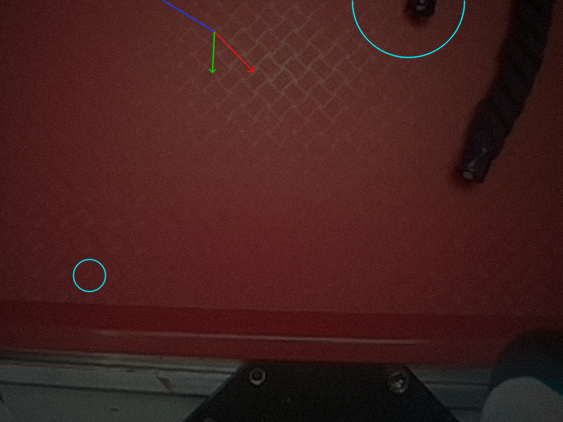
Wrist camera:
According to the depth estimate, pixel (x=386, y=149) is 29.1 cm from the camera.
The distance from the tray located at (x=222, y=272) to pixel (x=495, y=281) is 12.2 cm.
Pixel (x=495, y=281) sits 29.0 cm from the camera.
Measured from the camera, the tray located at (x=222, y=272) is 28.4 cm away.
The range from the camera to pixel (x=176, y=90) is 28.6 cm.
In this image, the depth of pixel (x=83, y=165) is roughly 28.2 cm.
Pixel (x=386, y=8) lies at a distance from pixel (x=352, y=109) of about 5.1 cm.
